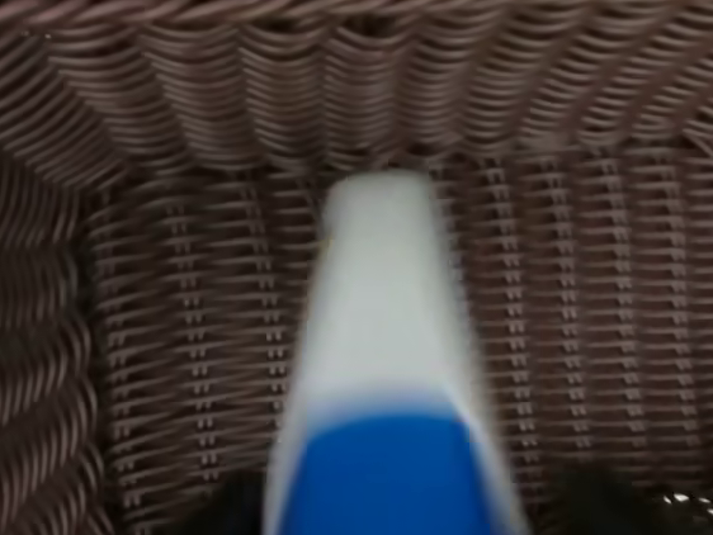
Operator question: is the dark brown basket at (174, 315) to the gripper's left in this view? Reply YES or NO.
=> YES
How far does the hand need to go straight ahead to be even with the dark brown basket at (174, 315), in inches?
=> roughly 4.9 inches
